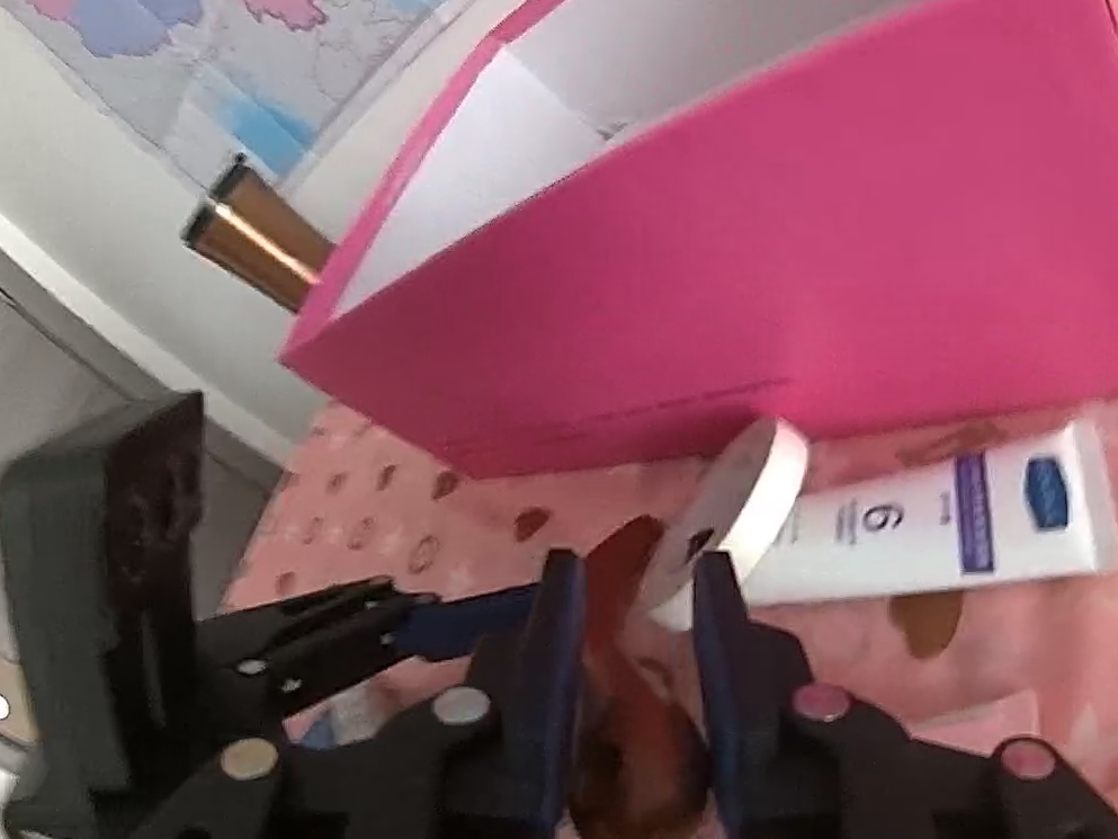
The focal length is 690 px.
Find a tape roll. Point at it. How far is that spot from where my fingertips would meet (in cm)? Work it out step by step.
Where the fingertips would meet: at (638, 590), depth ~ 12.9 cm
Tape roll: at (769, 479), depth ~ 15.0 cm
Ahead = object depth - fingertip depth = 15.0 - 12.9 = 2.1 cm
Right of the fingertips ~ 2.9 cm
Down from the fingertips ~ -1.9 cm
Distance = sqrt(ahead**2 + right**2 + down**2) = sqrt(2.1**2 + 2.9**2 + (-1.9)**2) = 4.1 cm
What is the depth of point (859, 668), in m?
0.143
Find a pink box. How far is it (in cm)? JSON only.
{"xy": [813, 148], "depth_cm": 10.4}
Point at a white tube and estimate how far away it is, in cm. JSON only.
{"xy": [1026, 509], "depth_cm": 12.6}
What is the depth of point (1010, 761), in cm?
6.2
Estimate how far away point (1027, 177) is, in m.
0.094
